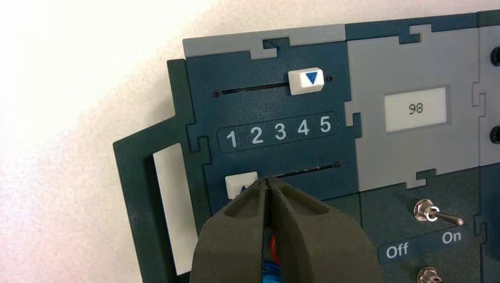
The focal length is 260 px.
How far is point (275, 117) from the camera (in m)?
0.15
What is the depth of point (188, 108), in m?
0.14
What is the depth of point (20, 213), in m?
0.21
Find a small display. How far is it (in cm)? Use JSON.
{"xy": [415, 108], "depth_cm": 17.1}
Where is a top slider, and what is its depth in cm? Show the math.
Position in the image: (306, 79)
Edges: (289, 83), (323, 78)
Size in the image = √((323 − 289)² + (83 − 78)²) = 34 px
Actual size ≈ 1.9 cm
Distance from the camera = focal length × actual size / size in the image = 260 × 1.9 / 34 = 14.5 cm
